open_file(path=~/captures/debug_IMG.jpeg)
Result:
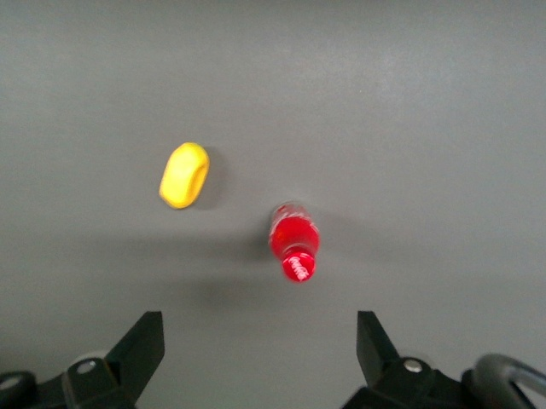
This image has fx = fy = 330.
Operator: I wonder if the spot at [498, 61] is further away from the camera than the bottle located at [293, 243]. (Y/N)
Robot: Y.
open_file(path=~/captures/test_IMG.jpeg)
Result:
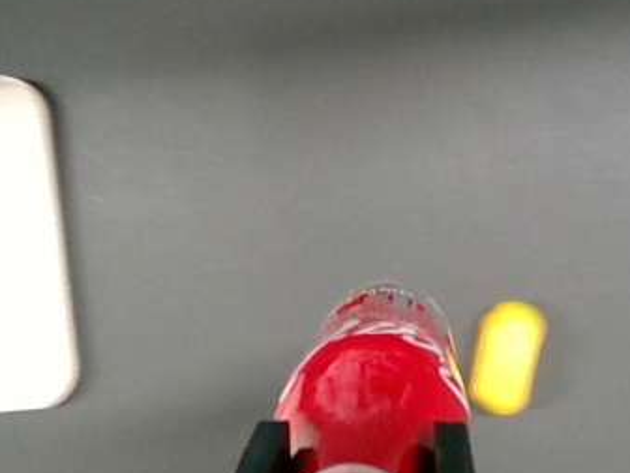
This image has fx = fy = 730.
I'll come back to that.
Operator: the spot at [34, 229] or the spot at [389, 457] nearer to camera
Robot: The spot at [389, 457].
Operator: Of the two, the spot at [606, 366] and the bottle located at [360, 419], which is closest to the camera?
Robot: The bottle located at [360, 419].
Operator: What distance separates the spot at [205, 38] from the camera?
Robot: 57.4 centimetres.
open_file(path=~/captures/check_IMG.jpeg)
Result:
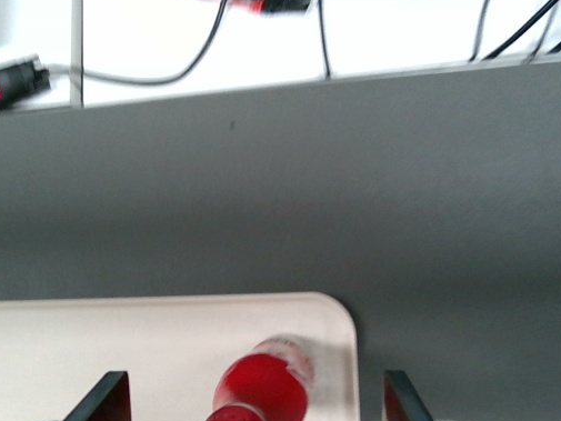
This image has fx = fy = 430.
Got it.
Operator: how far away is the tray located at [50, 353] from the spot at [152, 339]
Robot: 9.2 centimetres.
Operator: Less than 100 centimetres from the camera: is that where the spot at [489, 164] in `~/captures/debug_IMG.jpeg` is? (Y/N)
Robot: Y.
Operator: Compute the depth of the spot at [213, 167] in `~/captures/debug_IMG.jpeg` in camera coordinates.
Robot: 42.1 centimetres.
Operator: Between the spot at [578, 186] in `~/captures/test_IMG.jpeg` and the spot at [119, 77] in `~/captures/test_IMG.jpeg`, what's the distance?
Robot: 36.9 centimetres.
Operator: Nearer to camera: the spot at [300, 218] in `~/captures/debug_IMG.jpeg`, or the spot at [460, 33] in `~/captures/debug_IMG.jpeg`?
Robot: The spot at [300, 218] in `~/captures/debug_IMG.jpeg`.
